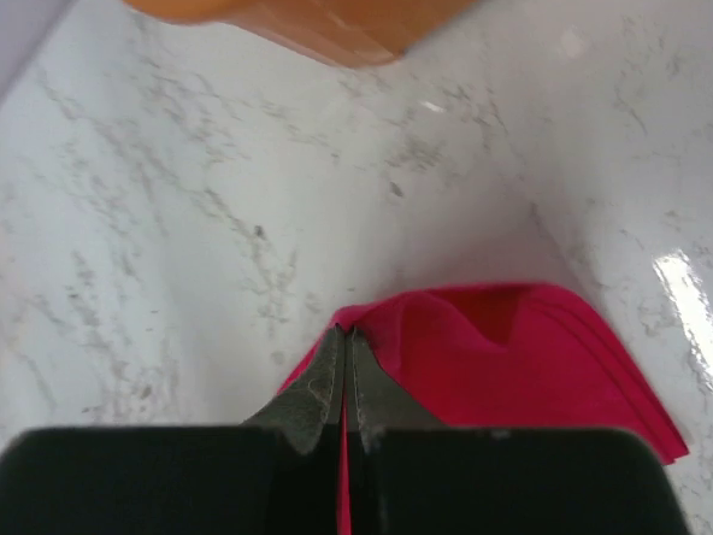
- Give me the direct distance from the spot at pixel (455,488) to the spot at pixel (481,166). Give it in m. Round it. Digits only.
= 0.29
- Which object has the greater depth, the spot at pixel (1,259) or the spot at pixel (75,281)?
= spot at pixel (1,259)
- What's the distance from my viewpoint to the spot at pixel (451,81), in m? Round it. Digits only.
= 0.30
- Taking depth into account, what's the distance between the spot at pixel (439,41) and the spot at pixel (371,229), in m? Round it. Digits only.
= 0.13
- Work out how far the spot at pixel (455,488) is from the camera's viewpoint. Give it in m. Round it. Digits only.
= 0.03
